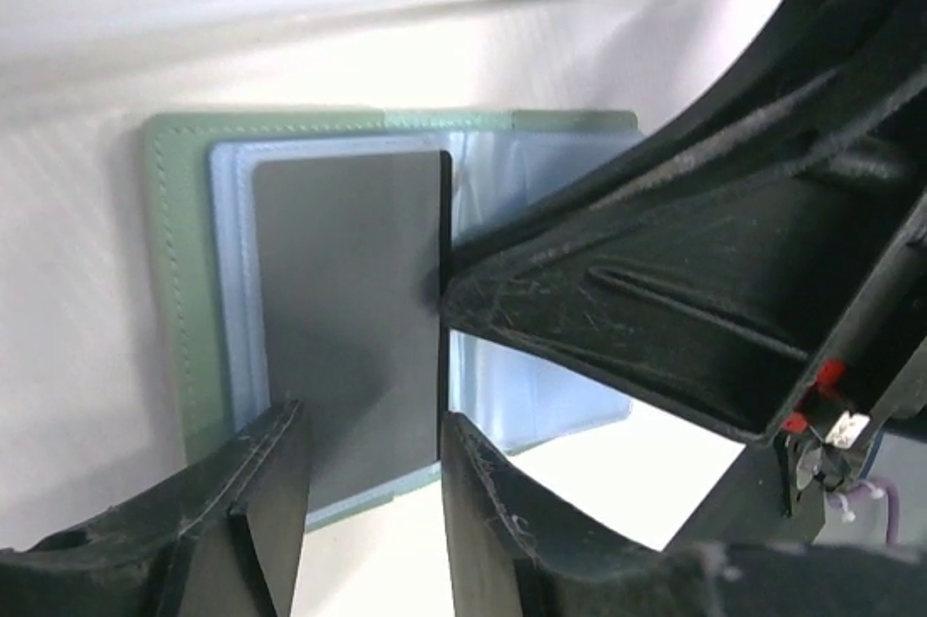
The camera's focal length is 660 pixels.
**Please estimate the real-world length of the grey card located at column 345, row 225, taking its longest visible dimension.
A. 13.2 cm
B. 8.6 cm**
B

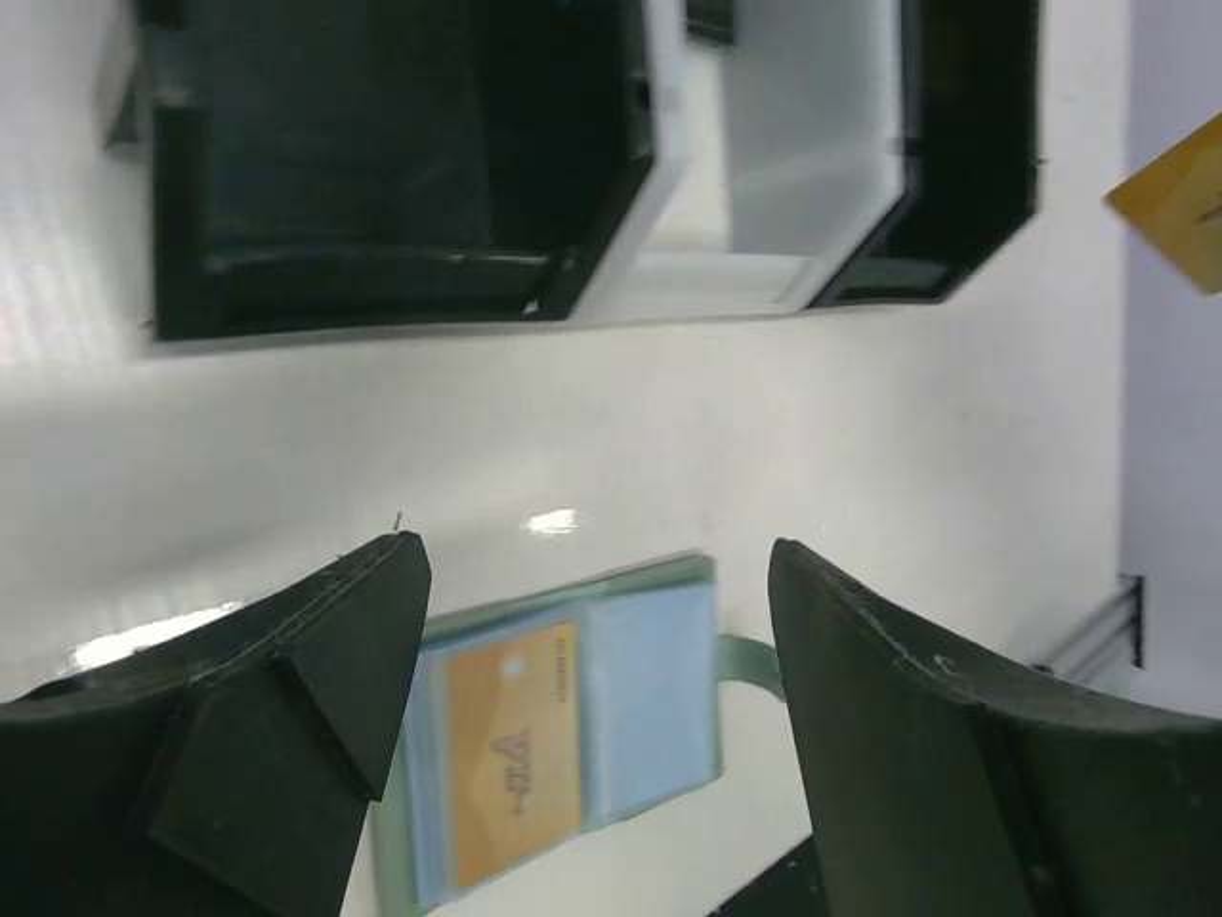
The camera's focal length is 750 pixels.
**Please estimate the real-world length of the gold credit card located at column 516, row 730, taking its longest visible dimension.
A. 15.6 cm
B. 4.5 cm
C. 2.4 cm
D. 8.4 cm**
D

